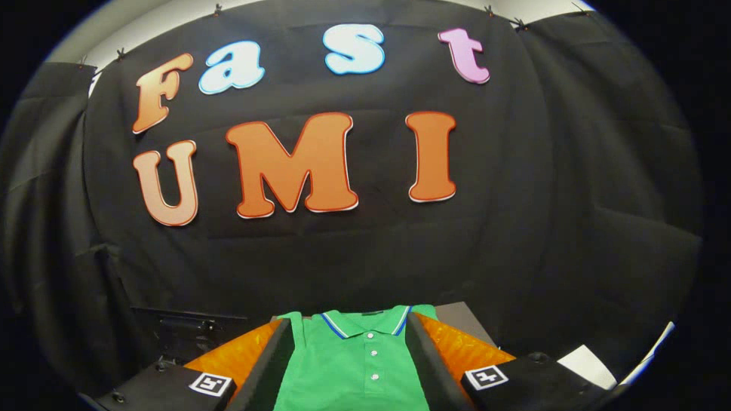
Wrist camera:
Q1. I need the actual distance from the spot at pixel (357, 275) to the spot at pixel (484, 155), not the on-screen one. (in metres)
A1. Approx. 0.720 m

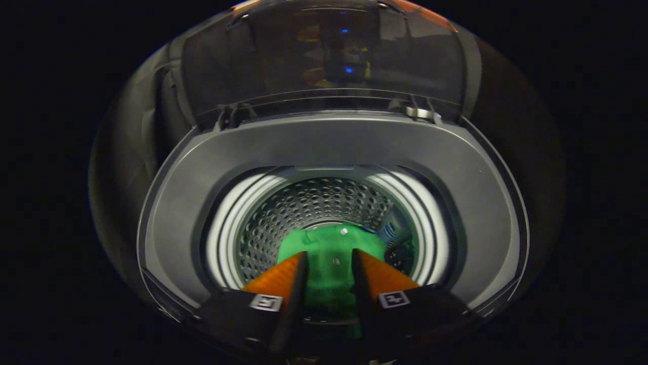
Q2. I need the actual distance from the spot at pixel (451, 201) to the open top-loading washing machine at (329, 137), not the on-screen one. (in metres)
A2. Approx. 0.180 m

